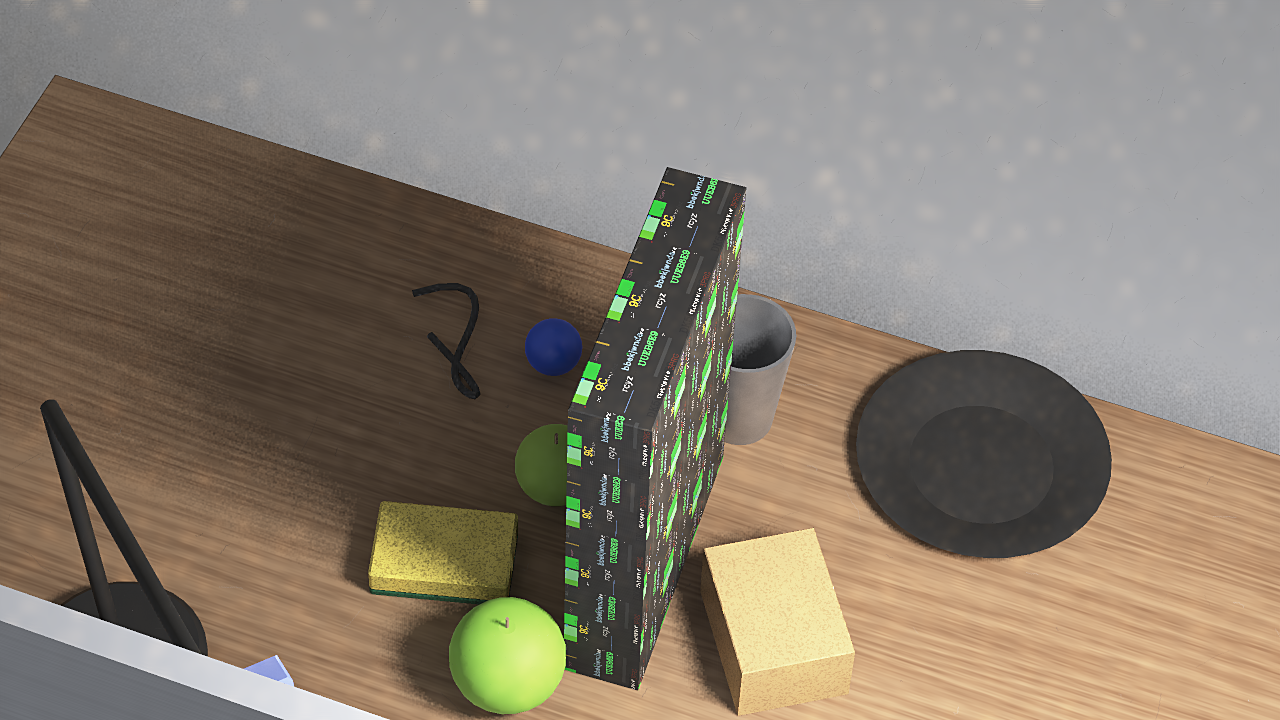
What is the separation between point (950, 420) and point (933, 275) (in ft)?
2.885

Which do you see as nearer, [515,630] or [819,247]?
[515,630]

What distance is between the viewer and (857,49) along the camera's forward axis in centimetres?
335.4

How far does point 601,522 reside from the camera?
2007mm

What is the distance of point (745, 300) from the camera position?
7.354 feet

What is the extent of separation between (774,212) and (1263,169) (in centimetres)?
52.2

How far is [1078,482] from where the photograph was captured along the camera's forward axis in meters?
2.261

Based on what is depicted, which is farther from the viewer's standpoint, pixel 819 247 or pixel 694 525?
pixel 819 247

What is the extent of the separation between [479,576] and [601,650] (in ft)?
0.361

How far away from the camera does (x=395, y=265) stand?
2380 mm

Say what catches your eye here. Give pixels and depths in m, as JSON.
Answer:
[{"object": "sponge", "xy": [442, 553], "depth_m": 2.190}, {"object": "box", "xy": [650, 426], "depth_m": 1.914}]

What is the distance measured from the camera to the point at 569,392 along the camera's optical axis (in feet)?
7.585

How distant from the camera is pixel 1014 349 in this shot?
10.214 feet

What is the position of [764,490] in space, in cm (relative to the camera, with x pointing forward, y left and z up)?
(226.3, -9.1, -9.5)

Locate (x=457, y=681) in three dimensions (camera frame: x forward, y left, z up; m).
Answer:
(2.114, 0.124, -0.219)

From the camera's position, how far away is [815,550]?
7.103 ft

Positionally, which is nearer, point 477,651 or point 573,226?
point 477,651

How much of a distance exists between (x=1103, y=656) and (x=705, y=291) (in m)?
0.432
